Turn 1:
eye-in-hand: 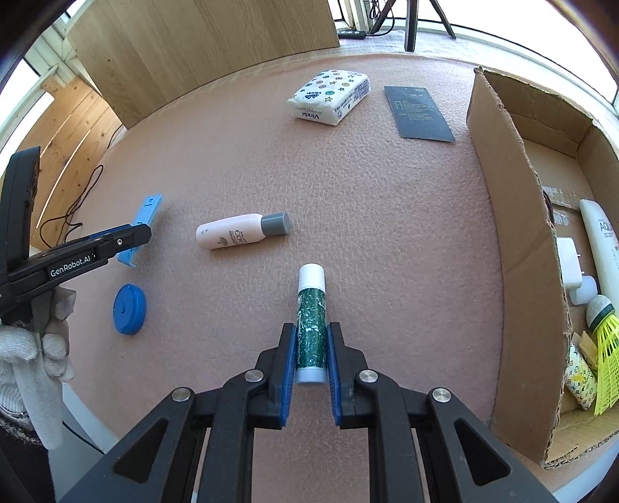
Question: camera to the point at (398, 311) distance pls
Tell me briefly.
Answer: 0.133 meters from the camera.

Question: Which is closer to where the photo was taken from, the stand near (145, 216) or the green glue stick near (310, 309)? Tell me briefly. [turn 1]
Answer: It's the green glue stick.

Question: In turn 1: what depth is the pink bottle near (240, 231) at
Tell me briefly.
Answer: Approximately 0.160 meters.

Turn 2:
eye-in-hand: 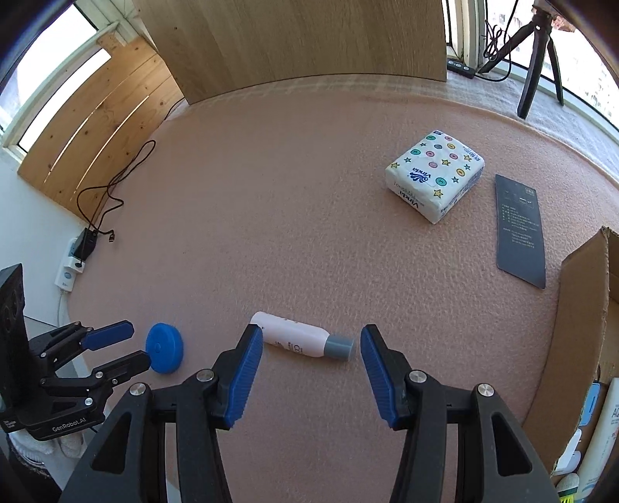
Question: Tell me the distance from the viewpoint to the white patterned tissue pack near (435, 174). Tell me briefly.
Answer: Around 0.148 meters.

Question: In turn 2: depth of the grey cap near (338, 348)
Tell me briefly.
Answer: I'd estimate 0.143 meters.

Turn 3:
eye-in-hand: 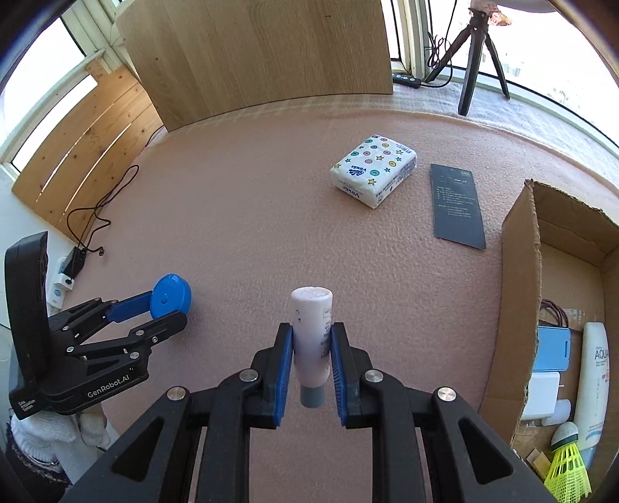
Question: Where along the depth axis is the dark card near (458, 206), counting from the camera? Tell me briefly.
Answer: It's 0.191 meters away.

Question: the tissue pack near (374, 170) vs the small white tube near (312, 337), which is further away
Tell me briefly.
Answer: Probably the tissue pack.

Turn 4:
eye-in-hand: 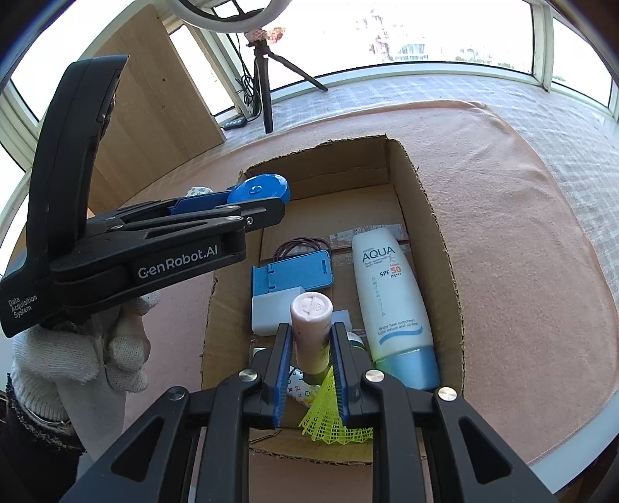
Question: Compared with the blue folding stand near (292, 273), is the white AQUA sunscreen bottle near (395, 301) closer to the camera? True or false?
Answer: True

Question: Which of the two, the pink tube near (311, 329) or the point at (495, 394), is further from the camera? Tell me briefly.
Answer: Probably the point at (495, 394).

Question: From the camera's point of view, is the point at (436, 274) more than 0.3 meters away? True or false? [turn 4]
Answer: False

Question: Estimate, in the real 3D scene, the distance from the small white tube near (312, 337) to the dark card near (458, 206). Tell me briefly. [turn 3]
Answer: It's about 0.185 meters.

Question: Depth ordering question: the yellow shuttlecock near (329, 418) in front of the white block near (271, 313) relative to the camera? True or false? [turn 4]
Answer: True

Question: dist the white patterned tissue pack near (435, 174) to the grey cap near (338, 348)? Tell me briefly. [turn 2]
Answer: Just about 0.140 meters.

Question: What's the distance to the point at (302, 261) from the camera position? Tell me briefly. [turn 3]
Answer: The camera is 0.209 meters from the point at (302, 261).

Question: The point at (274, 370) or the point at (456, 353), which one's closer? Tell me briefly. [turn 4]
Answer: The point at (274, 370) is the nearer one.

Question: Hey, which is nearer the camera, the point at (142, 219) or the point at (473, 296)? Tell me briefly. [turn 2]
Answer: I'd say the point at (473, 296).

